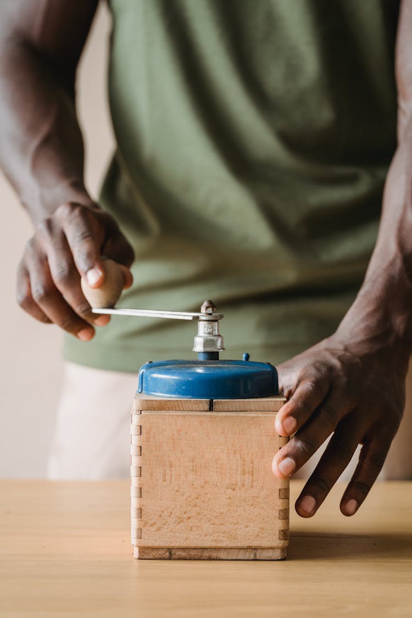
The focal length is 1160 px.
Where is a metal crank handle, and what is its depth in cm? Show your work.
Location: (158, 313)
Endpoints: (91, 310), (222, 317)
Size in the image = sqrt((222 - 91)**2 + (317 - 310)**2) = 131 px
Real size ~ 9.7 cm
Distance = focal length * real size / size in the image = 1160 * 9.7 / 131 = 85.9 cm
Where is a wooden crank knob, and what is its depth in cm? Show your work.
Location: (107, 287)
Endpoints: (91, 306), (119, 266)
Size in the image = sqrt((119 - 91)**2 + (306 - 266)**2) = 49 px
Real size ~ 3.9 cm
Distance = focal length * real size / size in the image = 1160 * 3.9 / 49 = 92.3 cm
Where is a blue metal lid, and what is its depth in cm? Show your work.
Location: (207, 379)
Endpoints: (139, 379), (277, 379)
Size in the image = 277 - 139 = 138 px
Real size ~ 9.3 cm
Distance = focal length * real size / size in the image = 1160 * 9.3 / 138 = 78.2 cm
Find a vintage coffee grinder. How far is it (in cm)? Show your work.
Location: (205, 452)
Endpoints: (189, 313), (218, 558)
Size in the image = sqrt((218 - 189)**2 + (558 - 313)**2) = 247 px
Real size ~ 16.8 cm
Distance = focal length * real size / size in the image = 1160 * 16.8 / 247 = 78.9 cm
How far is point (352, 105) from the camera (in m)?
1.162
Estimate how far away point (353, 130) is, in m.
1.160
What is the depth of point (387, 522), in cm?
90.8
